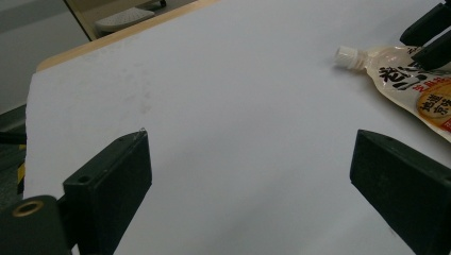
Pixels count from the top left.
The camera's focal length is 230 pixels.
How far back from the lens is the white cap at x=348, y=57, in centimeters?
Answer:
22.4 centimeters
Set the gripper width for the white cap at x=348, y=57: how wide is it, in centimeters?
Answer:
2.4 centimeters
